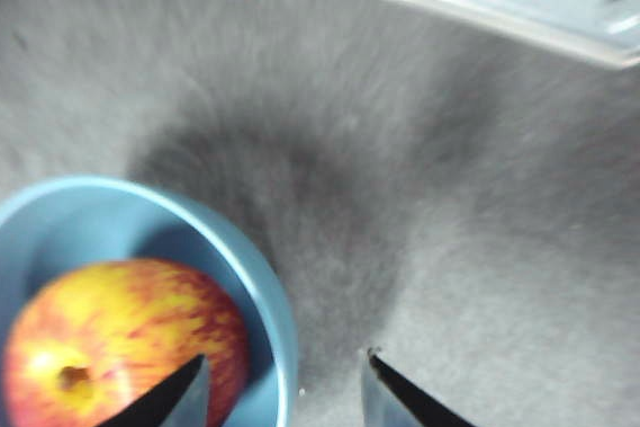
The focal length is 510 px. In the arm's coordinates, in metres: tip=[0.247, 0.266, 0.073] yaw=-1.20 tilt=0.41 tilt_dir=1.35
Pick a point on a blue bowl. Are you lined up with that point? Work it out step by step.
Blue bowl: at (270, 296)
Where the gripper would land: (296, 359)
Error right in the picture ≈ -0.012 m
Error up in the picture ≈ 0.015 m
Picture right, in the arm's axes = (cos(yaw), sin(yaw)) = (cos(-1.20), sin(-1.20)) = (0.362, -0.932)
Picture up, in the arm's axes = (-sin(yaw), cos(yaw)) = (0.932, 0.362)
Move = error right · picture right + error up · picture up = -0.012 · (0.362, -0.932) + 0.015 · (0.932, 0.362) = (0.010, 0.017) m
Goal = tip + move = (0.247, 0.266) + (0.010, 0.017) = (0.257, 0.283) m
Length of the move = √(0.010² + 0.017²) = 0.01972 m
Lined up (within 0.02 m)? 0.01972 < 0.02, so yes
